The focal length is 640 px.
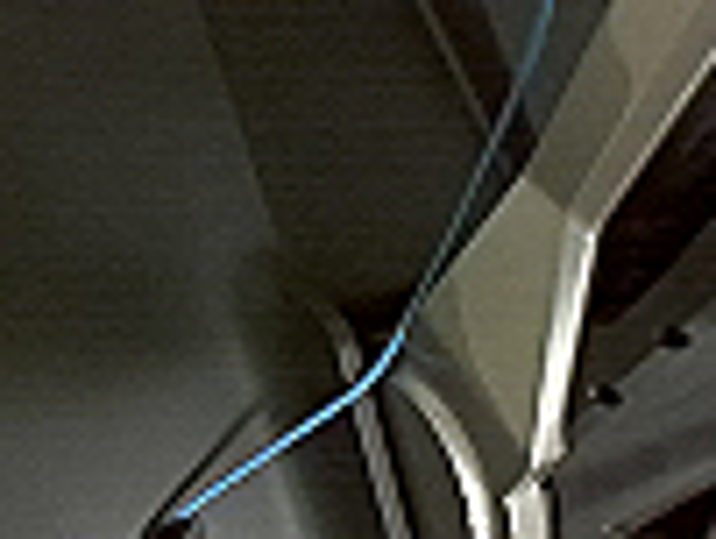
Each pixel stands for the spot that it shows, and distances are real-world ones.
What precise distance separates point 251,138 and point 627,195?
239 millimetres

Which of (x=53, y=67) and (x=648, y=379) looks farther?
(x=53, y=67)

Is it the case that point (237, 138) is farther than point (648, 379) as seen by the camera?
Yes

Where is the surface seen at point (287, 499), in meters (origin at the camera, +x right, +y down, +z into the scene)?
(-0.034, 0.108, 0.300)

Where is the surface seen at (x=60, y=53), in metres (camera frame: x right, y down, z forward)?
(-0.149, -0.109, 0.310)

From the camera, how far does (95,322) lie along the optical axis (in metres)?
0.289

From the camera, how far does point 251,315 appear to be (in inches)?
12.33

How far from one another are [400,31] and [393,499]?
31.9 cm

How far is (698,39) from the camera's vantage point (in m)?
0.171

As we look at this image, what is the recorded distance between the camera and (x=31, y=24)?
308mm

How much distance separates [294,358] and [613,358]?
0.149m

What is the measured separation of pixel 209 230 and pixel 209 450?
107 millimetres

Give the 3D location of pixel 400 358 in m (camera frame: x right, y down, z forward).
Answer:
(0.018, 0.039, 0.282)

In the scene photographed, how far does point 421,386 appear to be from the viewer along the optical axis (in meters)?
0.275

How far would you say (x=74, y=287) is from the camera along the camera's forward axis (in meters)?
0.290

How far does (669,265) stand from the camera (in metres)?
0.200

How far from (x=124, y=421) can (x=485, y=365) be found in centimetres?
16.1

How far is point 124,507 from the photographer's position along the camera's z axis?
0.278 metres

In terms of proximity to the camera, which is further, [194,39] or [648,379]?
[194,39]

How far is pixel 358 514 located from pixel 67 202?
20.0cm

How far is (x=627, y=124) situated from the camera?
190mm
